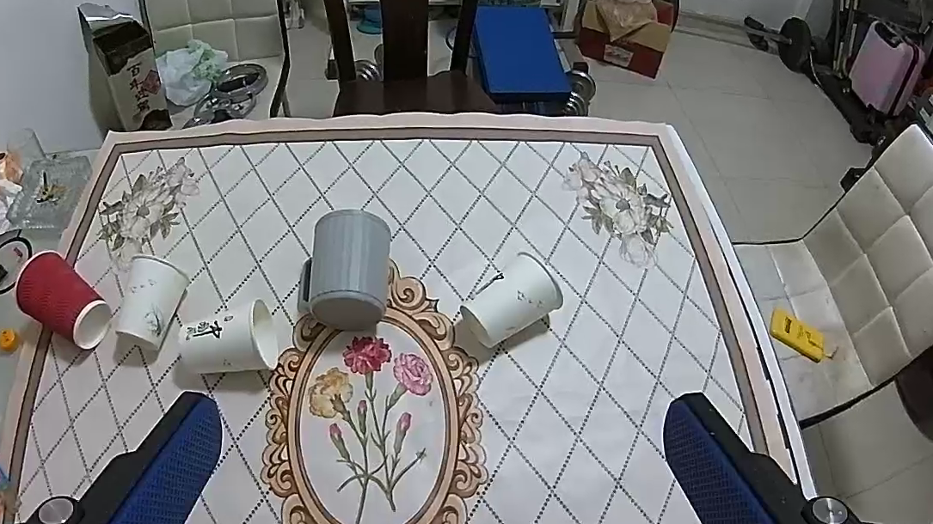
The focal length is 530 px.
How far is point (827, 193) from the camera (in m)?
1.819
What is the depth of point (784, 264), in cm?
102.9
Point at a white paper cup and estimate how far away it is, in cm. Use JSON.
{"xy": [524, 295], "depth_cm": 53.1}
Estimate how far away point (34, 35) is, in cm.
78.0
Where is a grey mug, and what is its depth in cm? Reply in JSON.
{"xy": [343, 287], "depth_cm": 50.8}
